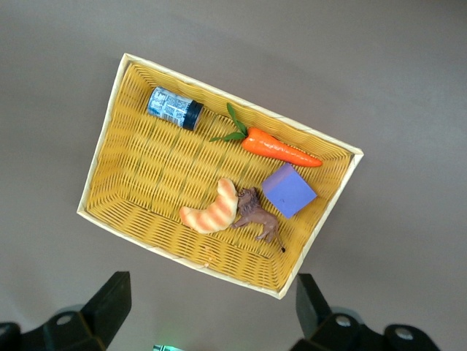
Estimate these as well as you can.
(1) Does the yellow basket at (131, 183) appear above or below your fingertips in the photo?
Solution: above
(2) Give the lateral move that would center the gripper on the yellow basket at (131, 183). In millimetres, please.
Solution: 178 to the left
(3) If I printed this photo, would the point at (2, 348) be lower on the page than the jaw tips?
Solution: yes
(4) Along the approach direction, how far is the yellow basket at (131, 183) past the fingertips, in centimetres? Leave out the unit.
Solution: 36.5
